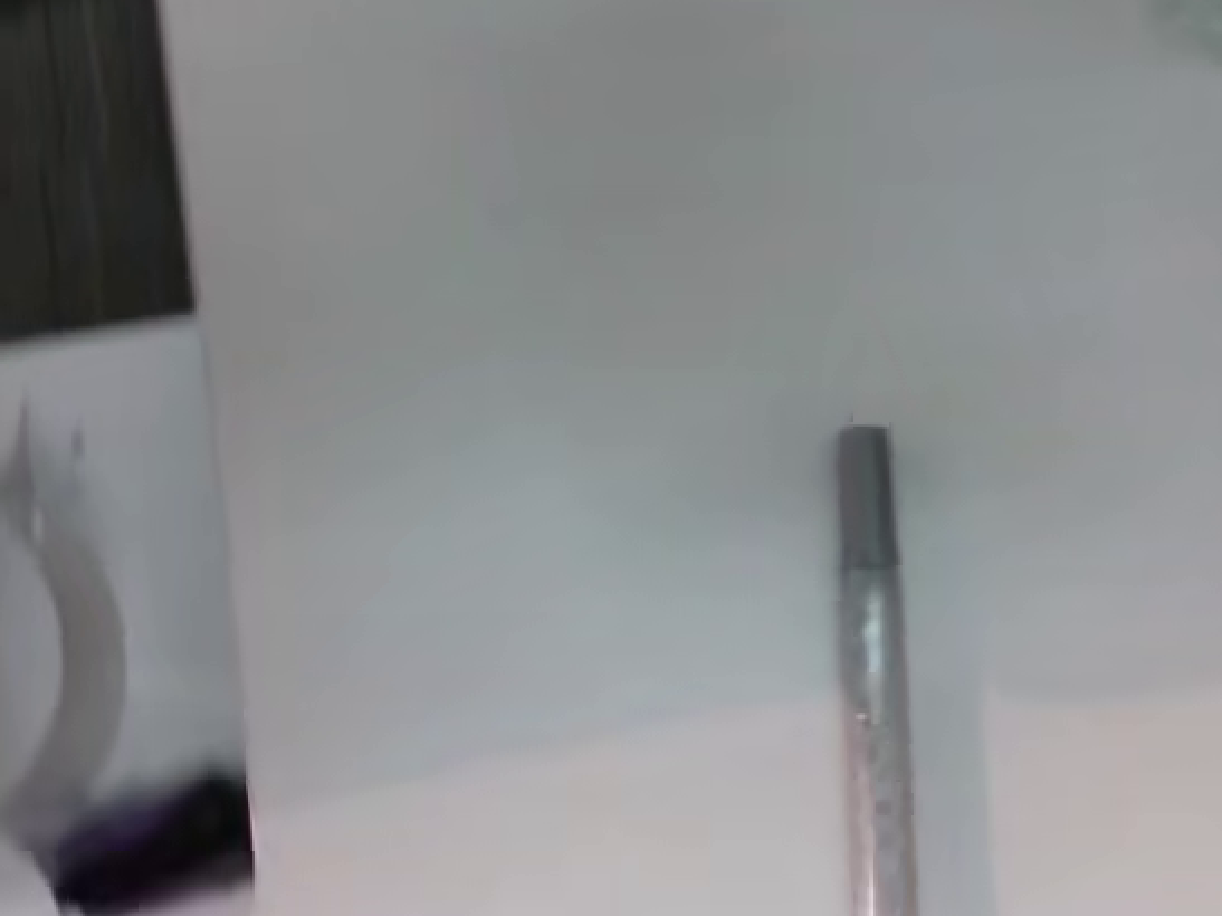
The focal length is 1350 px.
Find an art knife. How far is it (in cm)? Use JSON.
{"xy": [874, 680], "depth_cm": 30.6}
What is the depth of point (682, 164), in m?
0.346
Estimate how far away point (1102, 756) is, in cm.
31.1
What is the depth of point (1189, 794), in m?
0.310
